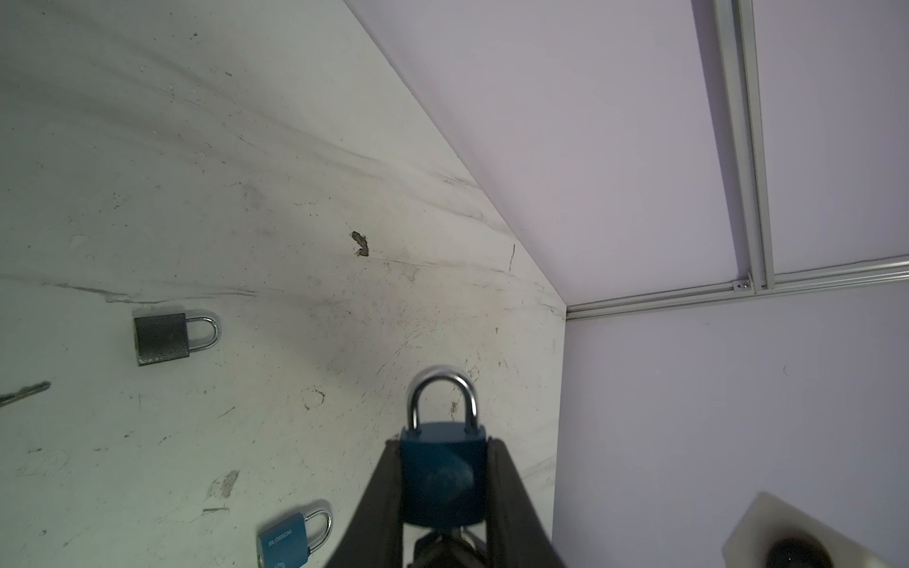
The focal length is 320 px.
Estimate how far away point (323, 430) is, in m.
0.316
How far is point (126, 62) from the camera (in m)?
0.253
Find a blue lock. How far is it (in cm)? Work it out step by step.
Location: (282, 545)
Opposite edges: (257, 547), (329, 535)
Size in the image = sqrt((329 - 257)^2 + (547 - 535)^2) = 73 px
Physical size ≈ 6.4 cm
Depth = focal length * physical size / size in the image = 320 * 6.4 / 73 = 28.1 cm
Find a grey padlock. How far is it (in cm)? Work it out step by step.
Location: (162, 336)
Opposite edges: (175, 314), (180, 358)
Size in the image = sqrt((180 - 175)^2 + (358 - 314)^2) = 44 px
Physical size ≈ 3.1 cm
Depth = focal length * physical size / size in the image = 320 * 3.1 / 44 = 22.5 cm
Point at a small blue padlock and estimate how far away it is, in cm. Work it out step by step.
Location: (443, 448)
Opposite edges: (400, 448), (486, 448)
Size in the image = 486 - 400 = 86 px
Physical size ≈ 2.3 cm
Depth = focal length * physical size / size in the image = 320 * 2.3 / 86 = 8.6 cm
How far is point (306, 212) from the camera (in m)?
0.345
